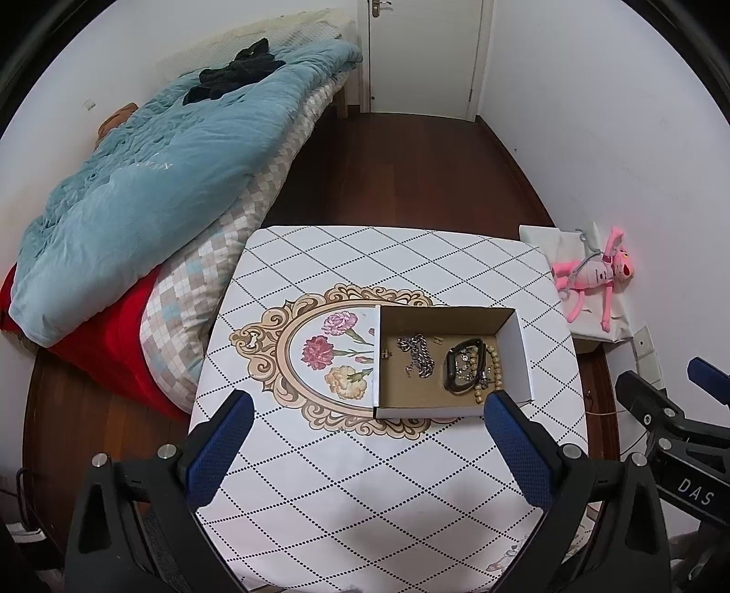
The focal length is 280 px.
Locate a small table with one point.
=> (365, 492)
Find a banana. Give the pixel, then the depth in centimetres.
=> Banana not visible
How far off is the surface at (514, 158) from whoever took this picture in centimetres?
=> 133.4
